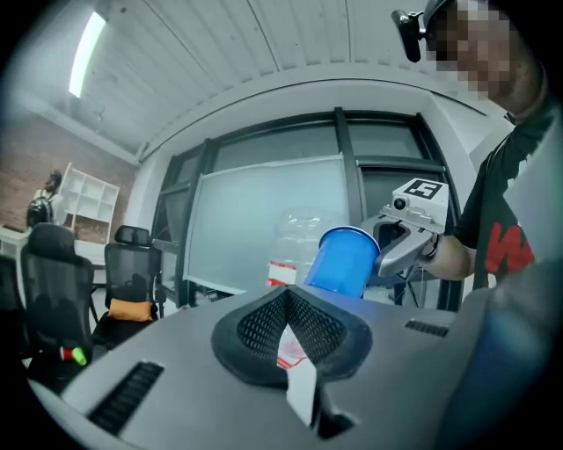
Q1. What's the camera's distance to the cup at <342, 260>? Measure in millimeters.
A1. 112 millimeters

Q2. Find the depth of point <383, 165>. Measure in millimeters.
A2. 836 millimeters

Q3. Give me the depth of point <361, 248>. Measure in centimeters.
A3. 11.5 centimeters

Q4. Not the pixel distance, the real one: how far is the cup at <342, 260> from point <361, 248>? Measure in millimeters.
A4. 23 millimeters

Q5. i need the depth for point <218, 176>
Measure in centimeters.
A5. 137.8 centimeters

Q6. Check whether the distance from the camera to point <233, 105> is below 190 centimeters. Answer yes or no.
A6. yes

